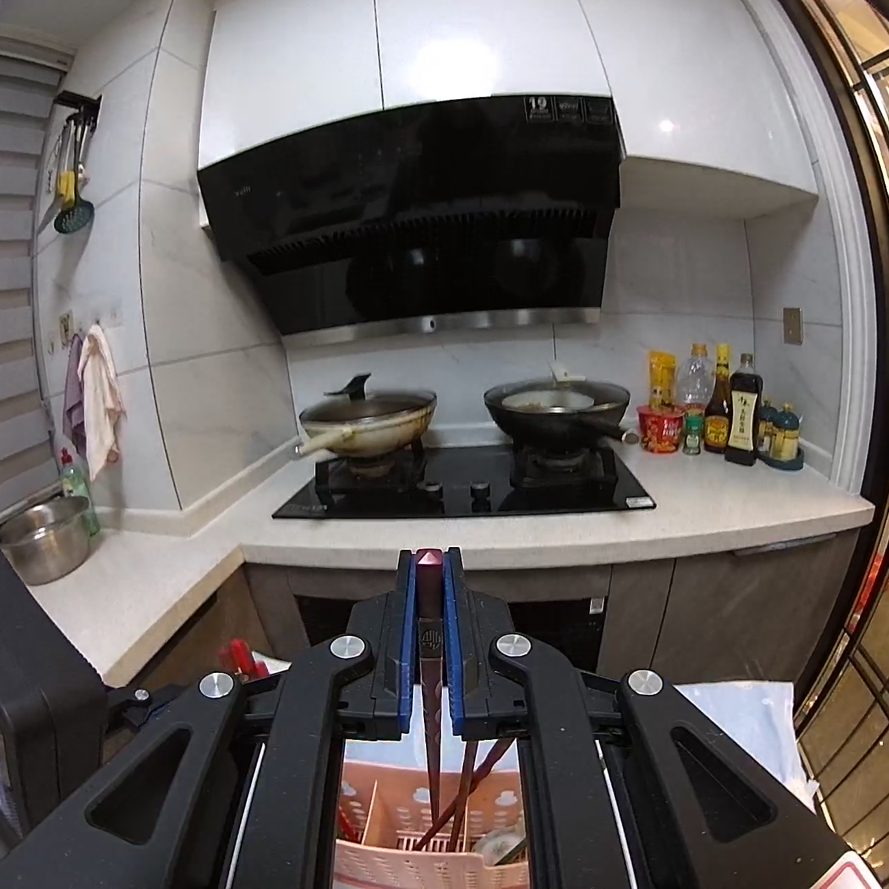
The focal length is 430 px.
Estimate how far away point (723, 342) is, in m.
1.005
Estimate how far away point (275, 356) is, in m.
1.162
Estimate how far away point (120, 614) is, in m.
0.506
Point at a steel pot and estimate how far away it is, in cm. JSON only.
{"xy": [354, 421], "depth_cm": 85.3}
